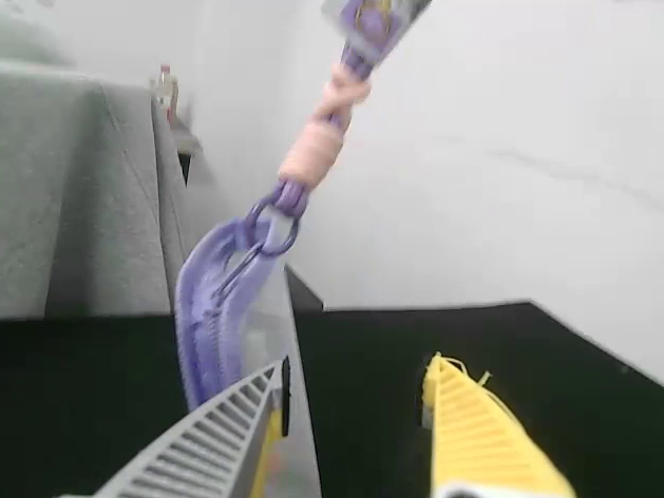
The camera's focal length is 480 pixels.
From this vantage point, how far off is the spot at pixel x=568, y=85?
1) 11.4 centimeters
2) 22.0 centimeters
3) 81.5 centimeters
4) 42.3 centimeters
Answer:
3
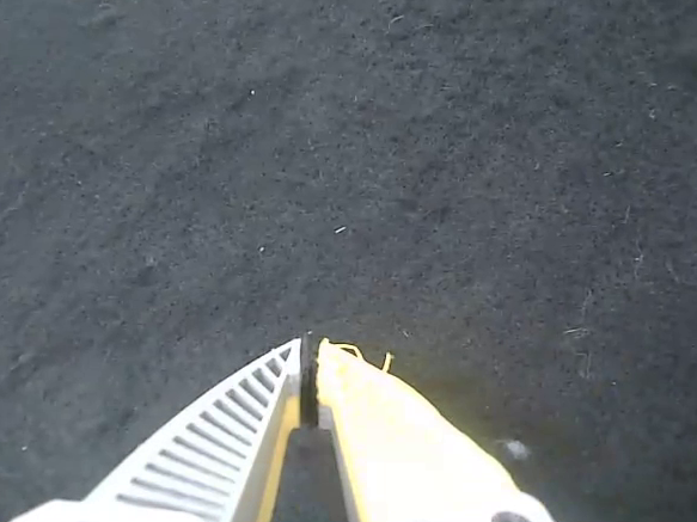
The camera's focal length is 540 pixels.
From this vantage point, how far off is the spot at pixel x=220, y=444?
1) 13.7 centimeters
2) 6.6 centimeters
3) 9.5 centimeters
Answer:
3
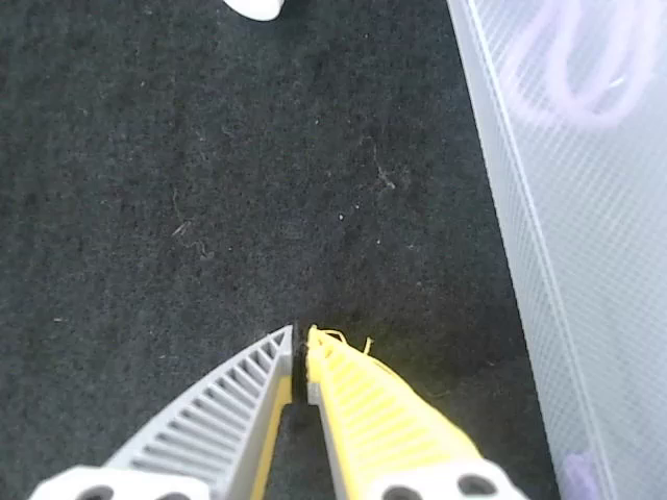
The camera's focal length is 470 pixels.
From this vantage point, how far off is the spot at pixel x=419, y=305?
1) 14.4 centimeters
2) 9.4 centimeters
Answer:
1
